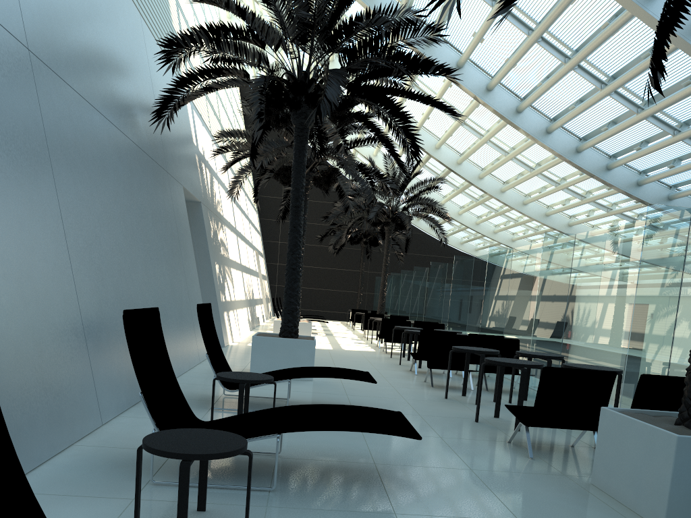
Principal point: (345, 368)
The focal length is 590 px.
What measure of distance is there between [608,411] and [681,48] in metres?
8.23

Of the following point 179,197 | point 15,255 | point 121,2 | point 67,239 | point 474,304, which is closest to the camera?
point 15,255

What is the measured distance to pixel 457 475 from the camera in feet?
15.6

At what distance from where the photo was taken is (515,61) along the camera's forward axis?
13.3 meters

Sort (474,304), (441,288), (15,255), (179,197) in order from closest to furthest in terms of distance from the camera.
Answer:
(15,255)
(179,197)
(474,304)
(441,288)

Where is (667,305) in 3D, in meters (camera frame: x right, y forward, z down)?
(3.62, 6.60, -0.71)

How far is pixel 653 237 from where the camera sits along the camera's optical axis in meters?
6.49

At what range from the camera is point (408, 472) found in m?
4.73

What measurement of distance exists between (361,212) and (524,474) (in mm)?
16852

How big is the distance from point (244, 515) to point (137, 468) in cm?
72

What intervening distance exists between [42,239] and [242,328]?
1285cm

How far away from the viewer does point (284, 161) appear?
13584 millimetres

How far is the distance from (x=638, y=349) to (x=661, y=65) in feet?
9.54

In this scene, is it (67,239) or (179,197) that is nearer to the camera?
(67,239)

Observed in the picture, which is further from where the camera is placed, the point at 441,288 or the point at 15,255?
the point at 441,288

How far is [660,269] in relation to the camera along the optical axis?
654 centimetres

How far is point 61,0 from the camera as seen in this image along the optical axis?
19.6 feet

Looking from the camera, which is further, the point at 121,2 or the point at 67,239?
the point at 121,2

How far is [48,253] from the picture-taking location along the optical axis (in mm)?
4778

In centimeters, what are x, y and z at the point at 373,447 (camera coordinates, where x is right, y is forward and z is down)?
(26, 544, 73)

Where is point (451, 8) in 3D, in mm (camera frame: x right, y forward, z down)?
(868, 4837, -2961)

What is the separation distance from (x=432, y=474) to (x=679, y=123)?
39.6 ft

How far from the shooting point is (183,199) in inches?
437
